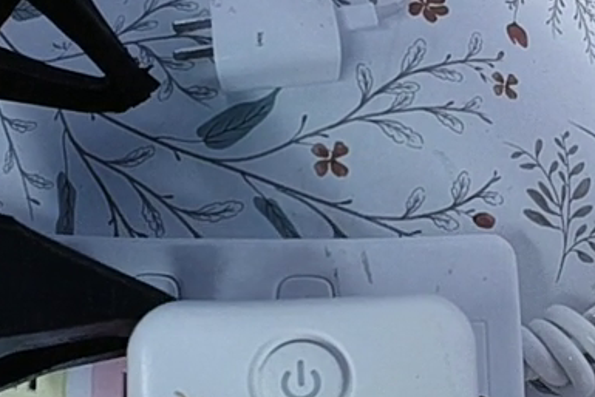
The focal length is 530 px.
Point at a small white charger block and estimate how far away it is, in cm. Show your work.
Pixel: (275, 25)
Edge pixels: (213, 33), (339, 22)
Size in pixels = √((339 - 213)² + (33 - 22)²) = 126 px
Physical size ≈ 4.2 cm
Distance from the camera = focal length × physical size / size in pixels = 530 × 4.2 / 126 = 17.7 cm
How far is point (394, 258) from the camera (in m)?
0.137
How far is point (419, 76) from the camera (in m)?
0.194
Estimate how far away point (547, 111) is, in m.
0.189
